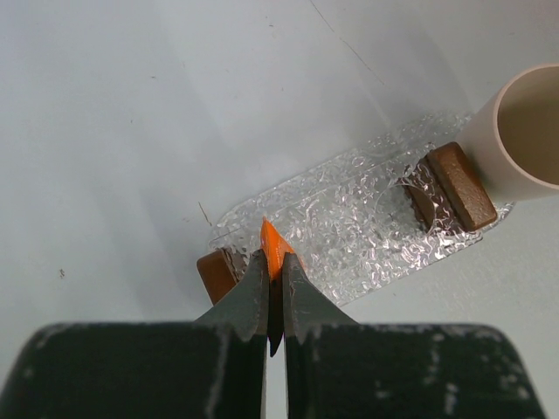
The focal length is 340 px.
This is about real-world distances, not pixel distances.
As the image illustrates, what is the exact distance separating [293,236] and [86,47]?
0.903ft

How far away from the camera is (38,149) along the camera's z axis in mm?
319

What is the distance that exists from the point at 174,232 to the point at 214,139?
9.2 centimetres

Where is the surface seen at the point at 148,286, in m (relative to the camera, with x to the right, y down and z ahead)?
(-0.118, 0.065, 0.298)

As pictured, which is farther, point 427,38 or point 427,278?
point 427,38

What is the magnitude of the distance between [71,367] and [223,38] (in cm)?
35.0

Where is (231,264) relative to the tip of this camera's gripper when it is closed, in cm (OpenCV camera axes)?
(-3.1, 1.7, 7.3)

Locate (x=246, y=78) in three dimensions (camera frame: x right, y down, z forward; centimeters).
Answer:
(-3.4, -12.6, 32.2)

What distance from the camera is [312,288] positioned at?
99mm

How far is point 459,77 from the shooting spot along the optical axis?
31.5cm

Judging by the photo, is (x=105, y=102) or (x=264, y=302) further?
(x=105, y=102)

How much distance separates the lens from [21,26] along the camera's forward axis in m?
0.337

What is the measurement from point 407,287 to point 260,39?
0.872ft

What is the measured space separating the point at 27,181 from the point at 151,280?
6.01 inches

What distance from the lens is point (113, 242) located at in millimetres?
304

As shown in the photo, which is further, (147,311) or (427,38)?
(427,38)

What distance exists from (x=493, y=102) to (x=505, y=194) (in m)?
0.060

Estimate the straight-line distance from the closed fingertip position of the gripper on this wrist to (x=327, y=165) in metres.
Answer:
0.173

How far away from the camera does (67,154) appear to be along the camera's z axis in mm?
317

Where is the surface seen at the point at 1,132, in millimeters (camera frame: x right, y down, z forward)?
(-268, -76, 322)

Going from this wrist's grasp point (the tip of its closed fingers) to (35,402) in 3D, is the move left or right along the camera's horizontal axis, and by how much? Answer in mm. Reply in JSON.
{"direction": "left", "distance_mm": 20}

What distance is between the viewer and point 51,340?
34 mm

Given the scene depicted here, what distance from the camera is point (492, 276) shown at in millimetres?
288

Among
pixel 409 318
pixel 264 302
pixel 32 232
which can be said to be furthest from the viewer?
pixel 32 232

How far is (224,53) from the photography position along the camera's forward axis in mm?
326

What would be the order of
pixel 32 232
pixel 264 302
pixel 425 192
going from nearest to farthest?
1. pixel 264 302
2. pixel 425 192
3. pixel 32 232

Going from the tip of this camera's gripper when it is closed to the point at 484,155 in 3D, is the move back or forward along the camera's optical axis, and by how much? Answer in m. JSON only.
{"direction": "forward", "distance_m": 0.062}
